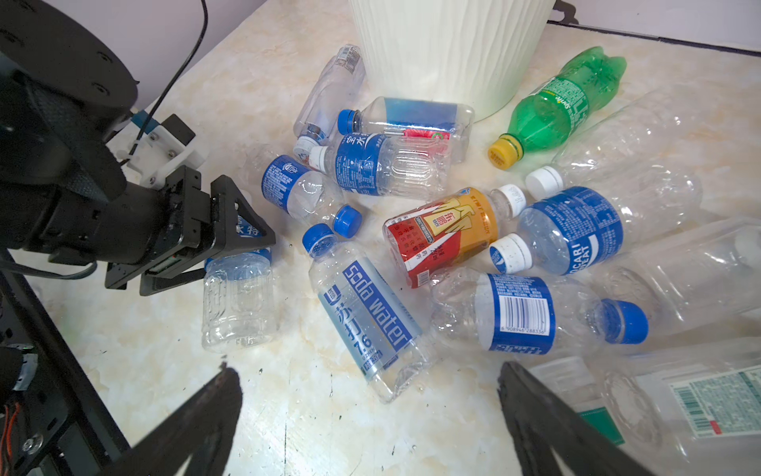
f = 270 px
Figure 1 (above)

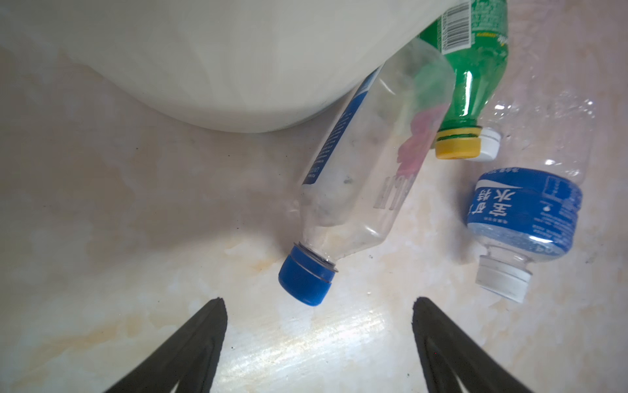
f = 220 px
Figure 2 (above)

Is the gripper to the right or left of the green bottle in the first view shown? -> Left.
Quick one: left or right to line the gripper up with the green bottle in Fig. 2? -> Right.
